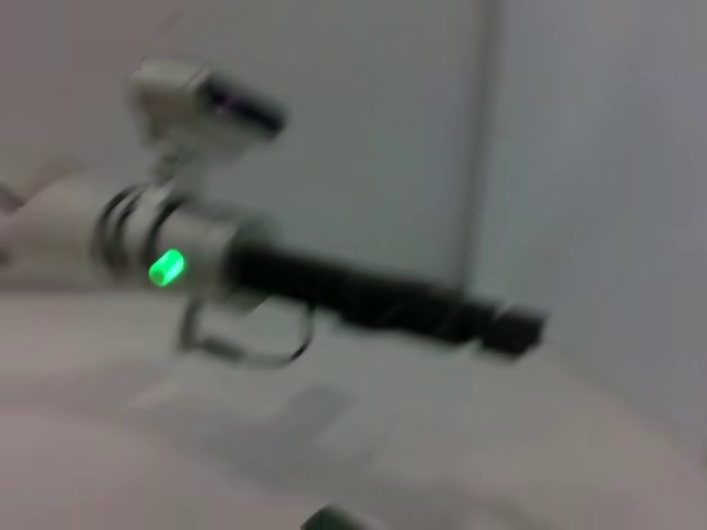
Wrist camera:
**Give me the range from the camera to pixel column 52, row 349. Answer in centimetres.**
59.2 cm.

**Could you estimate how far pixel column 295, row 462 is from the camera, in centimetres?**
46.7 cm.

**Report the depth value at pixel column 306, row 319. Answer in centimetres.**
74.0 cm.

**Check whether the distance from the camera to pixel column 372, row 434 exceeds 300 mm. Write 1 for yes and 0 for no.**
1

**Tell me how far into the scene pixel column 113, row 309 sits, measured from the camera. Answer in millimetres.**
697 mm.

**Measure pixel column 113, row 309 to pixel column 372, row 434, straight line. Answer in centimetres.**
33.3 cm.

